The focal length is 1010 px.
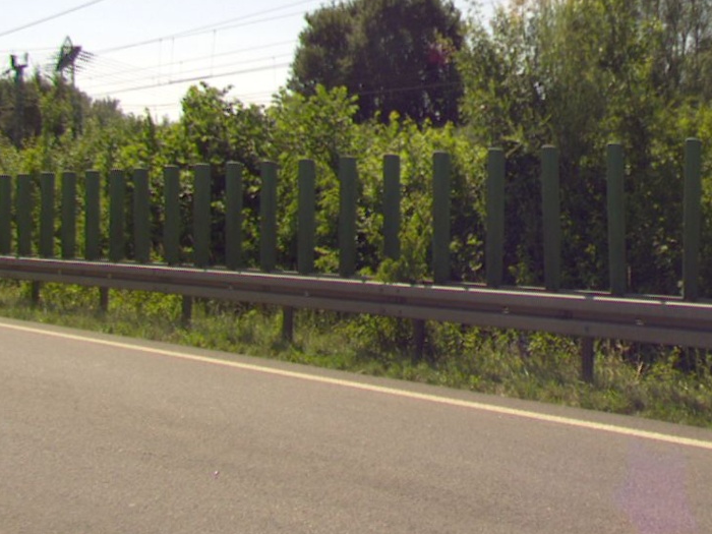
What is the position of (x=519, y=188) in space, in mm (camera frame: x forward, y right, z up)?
(11835, 1948, 896)

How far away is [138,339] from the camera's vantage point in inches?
454

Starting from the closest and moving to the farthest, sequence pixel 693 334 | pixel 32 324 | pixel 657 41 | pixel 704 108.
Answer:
pixel 693 334
pixel 704 108
pixel 657 41
pixel 32 324

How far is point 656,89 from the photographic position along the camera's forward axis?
40.7ft

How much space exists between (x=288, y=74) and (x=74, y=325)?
4785 cm

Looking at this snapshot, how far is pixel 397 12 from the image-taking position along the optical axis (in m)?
54.7

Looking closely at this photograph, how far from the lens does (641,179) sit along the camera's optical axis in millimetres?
11238

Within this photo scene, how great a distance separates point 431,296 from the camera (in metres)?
9.08

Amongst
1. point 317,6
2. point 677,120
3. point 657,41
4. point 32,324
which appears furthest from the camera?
point 317,6

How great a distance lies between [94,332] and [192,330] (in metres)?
1.60

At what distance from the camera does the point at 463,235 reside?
41.3 feet

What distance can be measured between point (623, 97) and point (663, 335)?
16.5 ft

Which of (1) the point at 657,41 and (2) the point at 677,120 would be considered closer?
(1) the point at 657,41

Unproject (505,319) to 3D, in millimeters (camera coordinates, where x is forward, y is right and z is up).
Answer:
(8407, 1256, -428)

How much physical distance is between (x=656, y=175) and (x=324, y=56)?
160 feet

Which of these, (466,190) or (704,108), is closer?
(704,108)

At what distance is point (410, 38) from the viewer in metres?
56.9

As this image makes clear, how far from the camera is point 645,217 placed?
424 inches

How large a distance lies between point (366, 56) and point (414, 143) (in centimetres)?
4370

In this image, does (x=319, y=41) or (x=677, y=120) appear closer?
(x=677, y=120)

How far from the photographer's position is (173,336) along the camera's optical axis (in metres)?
11.6

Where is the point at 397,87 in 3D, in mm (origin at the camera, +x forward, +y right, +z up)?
(55109, 2386, 9556)

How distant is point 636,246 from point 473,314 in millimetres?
2893
